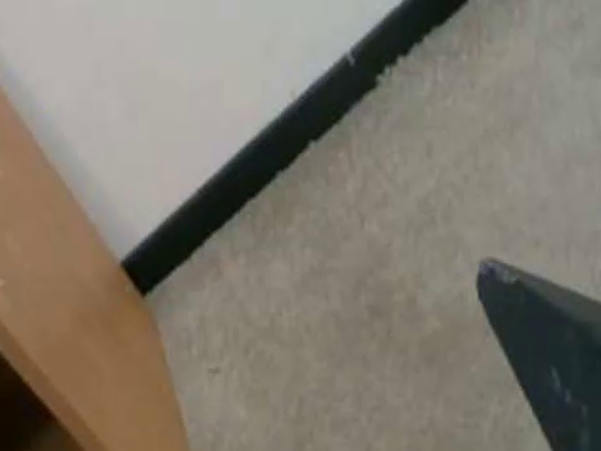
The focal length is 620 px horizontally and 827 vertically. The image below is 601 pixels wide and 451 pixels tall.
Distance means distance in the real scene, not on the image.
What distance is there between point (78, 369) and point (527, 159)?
0.493 m

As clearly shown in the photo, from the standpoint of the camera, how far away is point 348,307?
0.688 m

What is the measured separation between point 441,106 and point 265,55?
22.0 cm

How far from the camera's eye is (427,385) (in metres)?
0.602

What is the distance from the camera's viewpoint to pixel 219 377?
704 mm

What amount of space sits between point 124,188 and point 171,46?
0.150 m

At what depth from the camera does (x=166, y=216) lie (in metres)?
0.825

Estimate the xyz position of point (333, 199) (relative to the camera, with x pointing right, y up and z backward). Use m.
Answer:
(0.036, 0.024, -0.793)

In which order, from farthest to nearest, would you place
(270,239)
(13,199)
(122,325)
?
(270,239)
(122,325)
(13,199)

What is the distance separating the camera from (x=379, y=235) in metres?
0.730

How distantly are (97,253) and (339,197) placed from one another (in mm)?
299

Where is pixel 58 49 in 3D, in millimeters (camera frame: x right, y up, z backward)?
(-276, 152, -673)

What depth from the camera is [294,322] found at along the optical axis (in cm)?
70.7

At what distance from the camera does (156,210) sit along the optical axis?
0.814 m

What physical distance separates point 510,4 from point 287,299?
41.4 cm

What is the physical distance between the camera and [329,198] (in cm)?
79.6

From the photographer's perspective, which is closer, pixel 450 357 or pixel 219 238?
pixel 450 357

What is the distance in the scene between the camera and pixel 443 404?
58.6cm

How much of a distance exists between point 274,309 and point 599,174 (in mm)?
340

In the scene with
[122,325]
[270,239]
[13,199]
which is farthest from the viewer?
[270,239]

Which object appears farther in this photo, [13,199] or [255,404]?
[255,404]

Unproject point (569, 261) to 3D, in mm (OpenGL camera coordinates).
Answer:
(239, -25, -621)
